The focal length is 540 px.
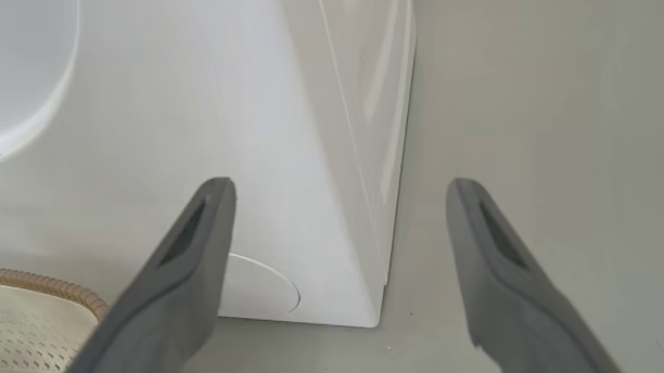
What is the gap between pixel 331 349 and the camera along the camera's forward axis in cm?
45.3

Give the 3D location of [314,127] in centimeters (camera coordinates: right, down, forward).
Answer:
(-0.9, -2.9, 26.4)

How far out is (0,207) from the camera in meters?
0.386

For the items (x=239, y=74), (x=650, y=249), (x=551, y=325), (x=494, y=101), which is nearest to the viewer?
(x=551, y=325)

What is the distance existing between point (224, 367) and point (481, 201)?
407mm

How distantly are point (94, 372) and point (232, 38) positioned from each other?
18.1 centimetres

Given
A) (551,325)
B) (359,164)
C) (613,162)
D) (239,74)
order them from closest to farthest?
(551,325), (239,74), (359,164), (613,162)

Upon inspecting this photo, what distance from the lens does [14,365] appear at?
19.24 inches

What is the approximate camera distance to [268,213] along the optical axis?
32.7 centimetres

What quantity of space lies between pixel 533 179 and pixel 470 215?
45.9 cm

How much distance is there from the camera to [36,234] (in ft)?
1.340

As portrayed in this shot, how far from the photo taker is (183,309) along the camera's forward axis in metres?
0.080

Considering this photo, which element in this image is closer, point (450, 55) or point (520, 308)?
point (520, 308)

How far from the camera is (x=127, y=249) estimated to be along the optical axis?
0.401m

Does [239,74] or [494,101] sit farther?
[494,101]

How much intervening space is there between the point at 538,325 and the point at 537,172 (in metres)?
0.484

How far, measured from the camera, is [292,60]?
23.1cm

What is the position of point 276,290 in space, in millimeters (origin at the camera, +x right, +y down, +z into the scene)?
(-41, 74, 406)

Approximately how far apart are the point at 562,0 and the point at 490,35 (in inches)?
4.66

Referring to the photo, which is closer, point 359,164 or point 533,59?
point 359,164

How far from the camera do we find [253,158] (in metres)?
0.289

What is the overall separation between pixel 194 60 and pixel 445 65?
47.6 centimetres

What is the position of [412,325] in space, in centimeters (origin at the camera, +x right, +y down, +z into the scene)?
(6.4, 11.0, 45.3)
